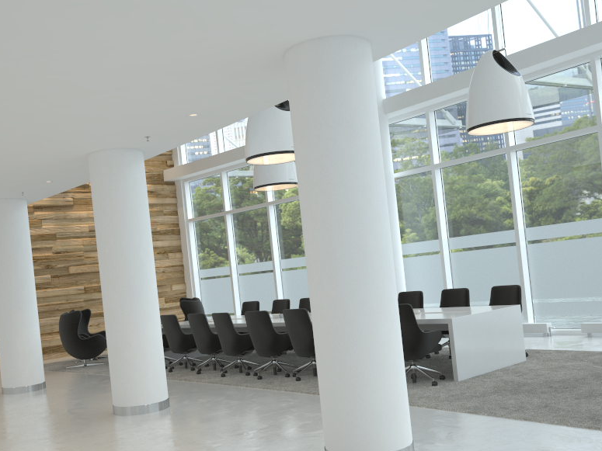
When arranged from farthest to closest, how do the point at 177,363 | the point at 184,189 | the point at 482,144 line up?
the point at 184,189
the point at 482,144
the point at 177,363

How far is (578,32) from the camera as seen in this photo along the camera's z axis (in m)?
10.6

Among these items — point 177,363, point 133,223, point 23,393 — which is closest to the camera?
point 133,223

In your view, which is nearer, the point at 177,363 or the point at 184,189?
the point at 177,363

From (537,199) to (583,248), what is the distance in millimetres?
1127

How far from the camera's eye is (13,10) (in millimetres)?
3949

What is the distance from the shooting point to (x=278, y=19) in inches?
180

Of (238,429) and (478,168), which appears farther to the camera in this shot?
(478,168)

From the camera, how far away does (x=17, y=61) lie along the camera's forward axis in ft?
15.7

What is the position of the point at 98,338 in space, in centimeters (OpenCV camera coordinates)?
(-402, 223, 1337)

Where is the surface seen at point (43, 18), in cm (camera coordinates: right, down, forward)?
(-153, -123, 411)

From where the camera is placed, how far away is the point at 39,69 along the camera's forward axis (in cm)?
499

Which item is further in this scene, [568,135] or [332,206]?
[568,135]

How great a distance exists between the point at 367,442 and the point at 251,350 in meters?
5.69

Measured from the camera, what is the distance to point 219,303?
18.1 meters

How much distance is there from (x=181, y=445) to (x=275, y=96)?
10.9 ft

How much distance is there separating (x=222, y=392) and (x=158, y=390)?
1101mm

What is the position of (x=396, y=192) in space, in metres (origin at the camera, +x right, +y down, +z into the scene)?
(1.91, -0.66, 13.99)

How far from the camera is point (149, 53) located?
16.2 ft

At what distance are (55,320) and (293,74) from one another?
42.4 feet

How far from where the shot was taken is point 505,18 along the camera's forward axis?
39.8 feet

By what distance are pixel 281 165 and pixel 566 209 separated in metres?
4.91

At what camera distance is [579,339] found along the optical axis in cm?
1051
